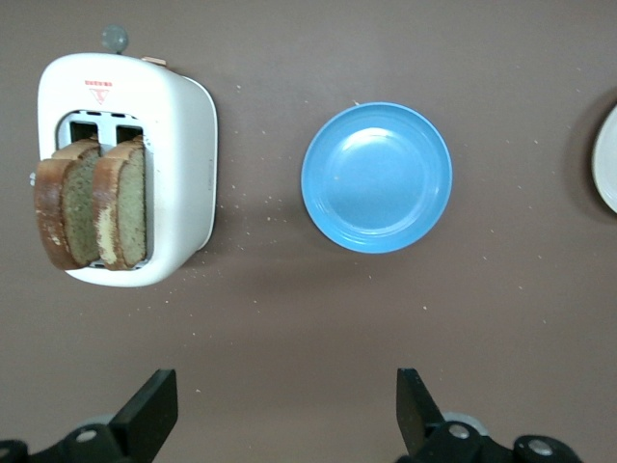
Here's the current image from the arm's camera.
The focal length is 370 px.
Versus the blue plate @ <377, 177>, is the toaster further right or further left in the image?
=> left
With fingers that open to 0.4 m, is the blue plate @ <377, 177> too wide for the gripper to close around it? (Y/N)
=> N
